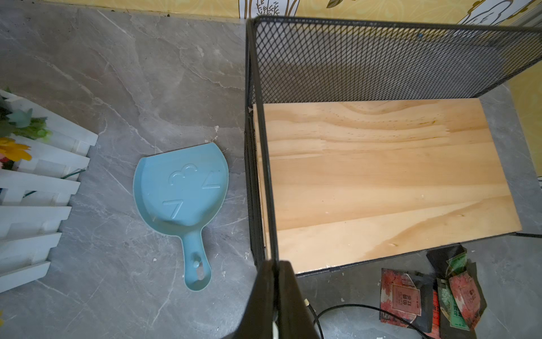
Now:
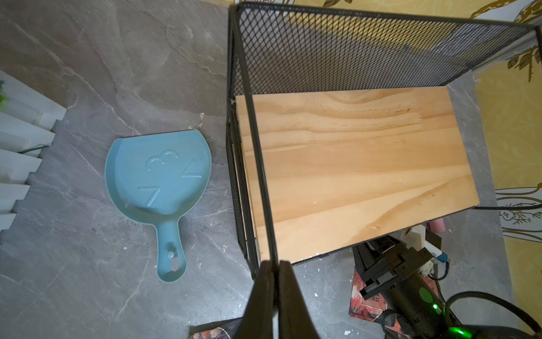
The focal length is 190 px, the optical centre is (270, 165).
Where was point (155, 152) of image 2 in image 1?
[176, 168]
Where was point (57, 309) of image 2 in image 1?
[99, 318]
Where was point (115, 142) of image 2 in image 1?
[140, 161]
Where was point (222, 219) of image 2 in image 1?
[242, 227]
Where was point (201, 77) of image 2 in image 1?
[214, 92]
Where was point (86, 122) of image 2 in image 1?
[115, 145]
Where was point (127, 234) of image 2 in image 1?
[156, 247]
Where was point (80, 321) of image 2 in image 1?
[119, 330]
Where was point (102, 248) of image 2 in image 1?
[135, 261]
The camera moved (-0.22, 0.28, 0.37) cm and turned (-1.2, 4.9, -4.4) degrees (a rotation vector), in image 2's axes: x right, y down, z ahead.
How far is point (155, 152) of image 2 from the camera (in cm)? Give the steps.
Same point in image 1: (176, 168)
Lens distortion: small
Without the rotation = (176, 168) rotated by (1.2, -4.9, 4.4) degrees = (155, 156)
Parallax in y = 156 - 152 = 4 px, too small to triangulate
Depth by eye ~ 29.8 cm
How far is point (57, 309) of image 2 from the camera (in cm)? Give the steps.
Same point in image 1: (99, 318)
Lens distortion: small, but non-square pixels can throw off triangulation
Depth by eye ~ 24.5 cm
